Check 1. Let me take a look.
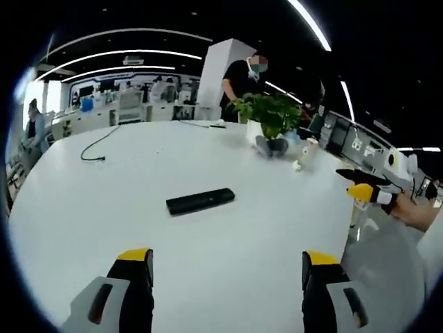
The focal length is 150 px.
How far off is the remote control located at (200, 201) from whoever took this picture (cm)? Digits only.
29.0

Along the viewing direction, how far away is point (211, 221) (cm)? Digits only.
26.4

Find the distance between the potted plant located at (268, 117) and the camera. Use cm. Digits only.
61.4

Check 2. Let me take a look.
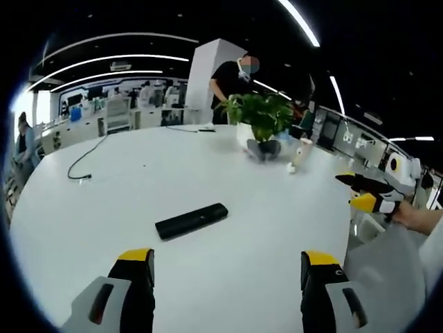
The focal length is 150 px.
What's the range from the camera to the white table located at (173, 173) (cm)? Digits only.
41.5

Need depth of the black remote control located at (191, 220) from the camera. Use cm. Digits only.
26.2

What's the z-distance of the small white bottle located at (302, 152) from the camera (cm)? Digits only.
58.4

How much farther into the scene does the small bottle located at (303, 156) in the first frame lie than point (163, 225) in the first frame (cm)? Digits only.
37.6

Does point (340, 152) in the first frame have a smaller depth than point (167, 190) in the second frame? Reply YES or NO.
NO

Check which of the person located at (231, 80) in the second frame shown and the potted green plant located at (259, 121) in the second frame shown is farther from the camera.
person

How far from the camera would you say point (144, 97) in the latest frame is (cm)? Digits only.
232.3

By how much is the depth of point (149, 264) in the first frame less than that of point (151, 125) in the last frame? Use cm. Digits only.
209.5

